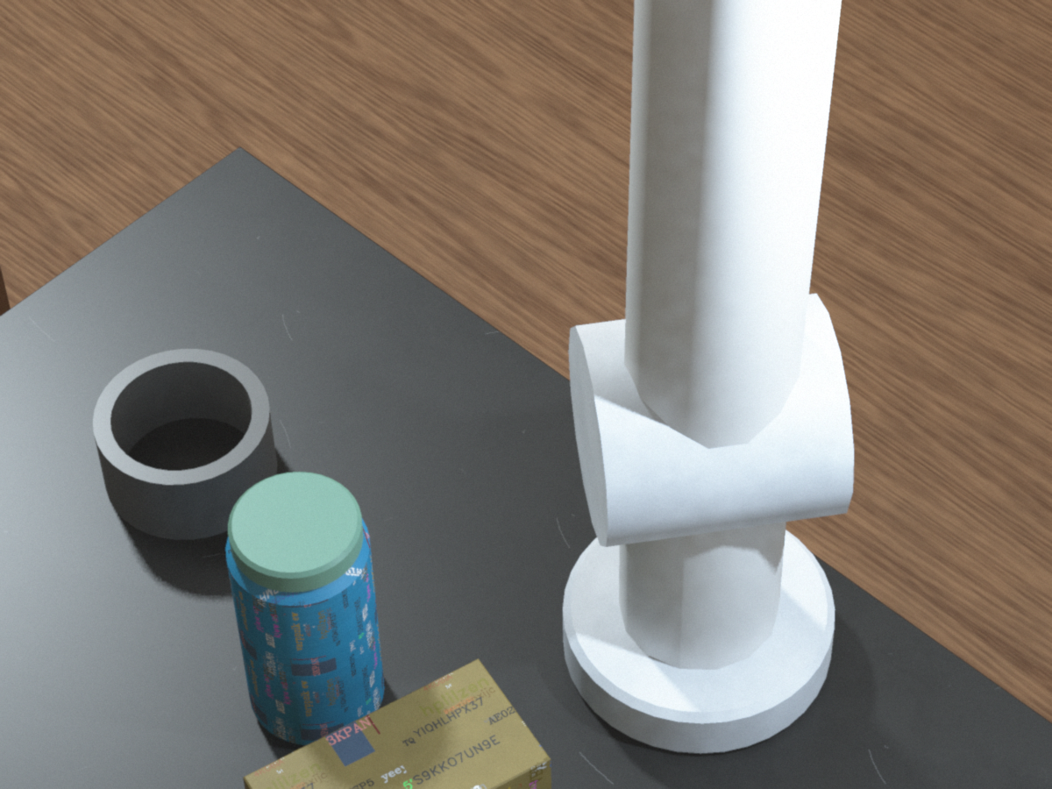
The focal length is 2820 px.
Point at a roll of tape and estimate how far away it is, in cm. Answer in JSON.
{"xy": [173, 399], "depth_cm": 155.8}
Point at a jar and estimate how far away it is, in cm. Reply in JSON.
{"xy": [305, 606], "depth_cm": 133.3}
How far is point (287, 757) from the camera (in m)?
1.34
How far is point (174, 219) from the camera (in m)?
1.67
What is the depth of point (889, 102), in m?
3.07
